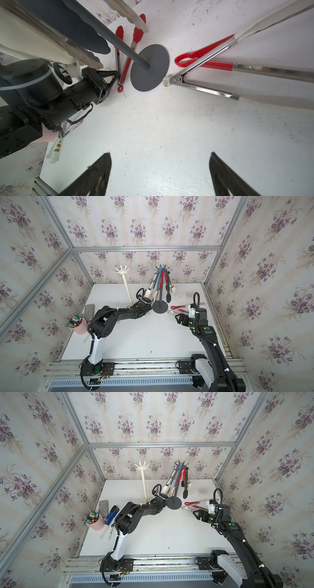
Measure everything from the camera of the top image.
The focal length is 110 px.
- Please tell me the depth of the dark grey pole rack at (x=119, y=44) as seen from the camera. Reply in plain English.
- I'd estimate 23.7 cm.
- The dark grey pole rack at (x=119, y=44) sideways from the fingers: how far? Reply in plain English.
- About 8.6 cm to the left.
